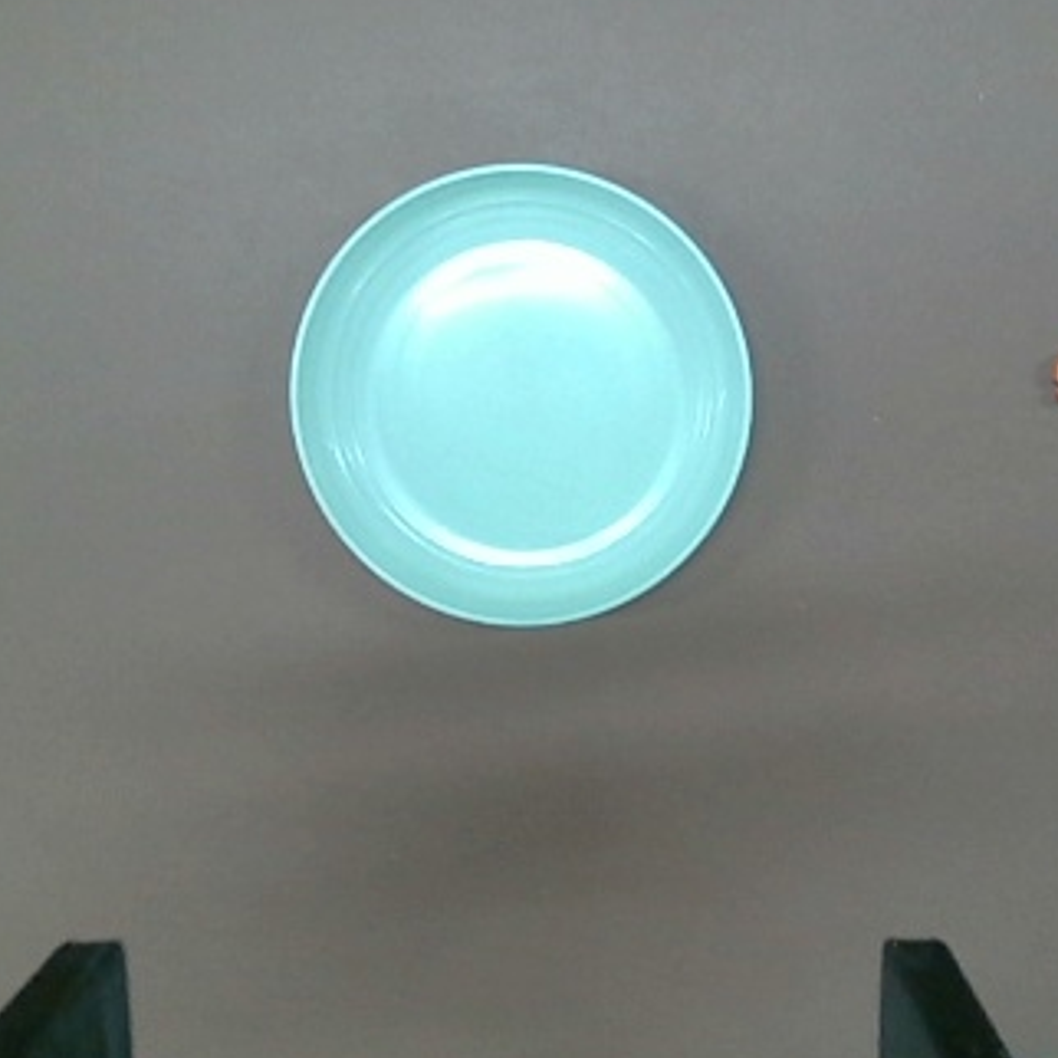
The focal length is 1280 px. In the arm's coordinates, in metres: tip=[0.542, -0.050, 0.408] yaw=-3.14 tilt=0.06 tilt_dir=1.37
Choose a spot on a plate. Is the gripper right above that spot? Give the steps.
Plate: pixel (524, 376)
Spot straight below the gripper: (576, 497)
Gap right in the image ≈ -0.022 m
Gap up in the image ≈ 0.054 m
Image right, in the arm's axes = (cos(yaw), sin(yaw)) = (cos(-3.14), sin(-3.14)) = (-1.000, -0.002)
Image up, in the arm's axes = (-sin(yaw), cos(yaw)) = (0.002, -1.000)
Move = gap right · image right + gap up · image up = -0.022 · (-1.000, -0.002) + 0.054 · (0.002, -1.000) = (0.022, -0.054) m
Target = tip + move = (0.542, -0.050) + (0.022, -0.054) = (0.564, -0.104) m
Distance to move = √(0.022² + (-0.054)²) = 0.058 m
Lined up (within 0.02 m)? 0.058 ≥ 0.02, so no
